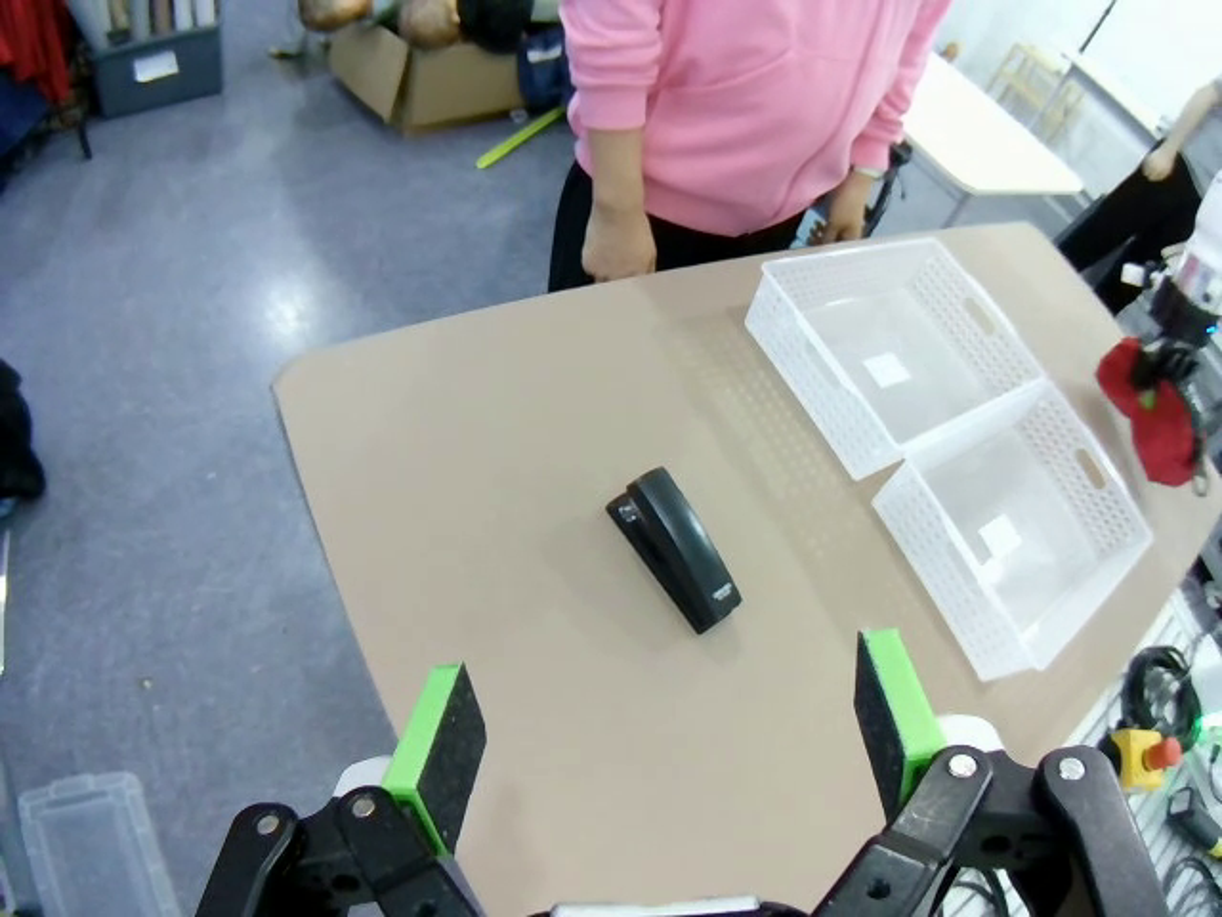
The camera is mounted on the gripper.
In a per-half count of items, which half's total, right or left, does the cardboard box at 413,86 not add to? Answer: Right.
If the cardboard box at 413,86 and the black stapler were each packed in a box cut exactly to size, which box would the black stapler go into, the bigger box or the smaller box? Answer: The smaller box.
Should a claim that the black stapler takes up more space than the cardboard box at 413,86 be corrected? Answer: Yes.
